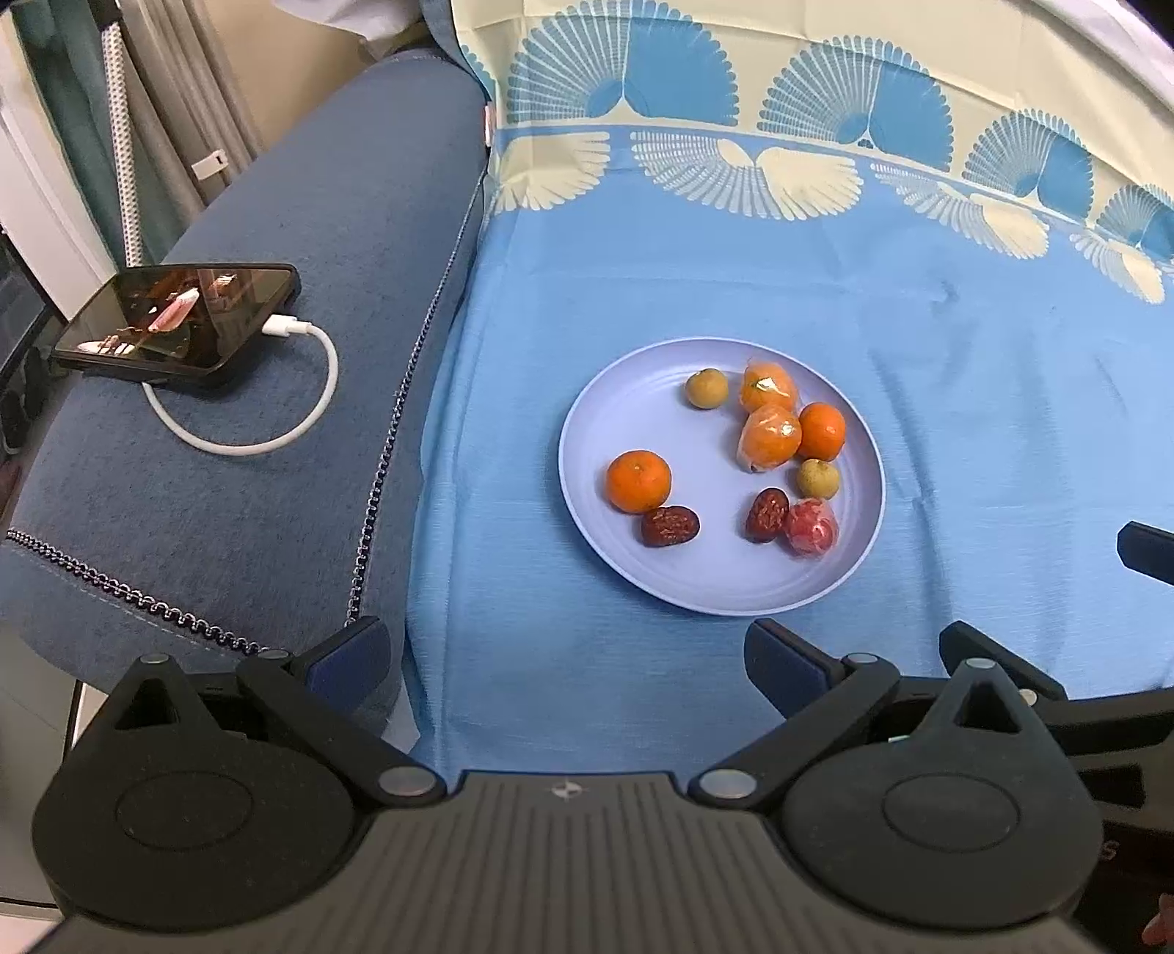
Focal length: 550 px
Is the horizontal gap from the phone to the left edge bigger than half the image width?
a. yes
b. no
b
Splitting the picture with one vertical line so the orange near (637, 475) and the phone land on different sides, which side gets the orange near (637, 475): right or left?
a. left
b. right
b
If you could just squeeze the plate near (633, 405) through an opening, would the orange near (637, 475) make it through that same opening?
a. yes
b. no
a
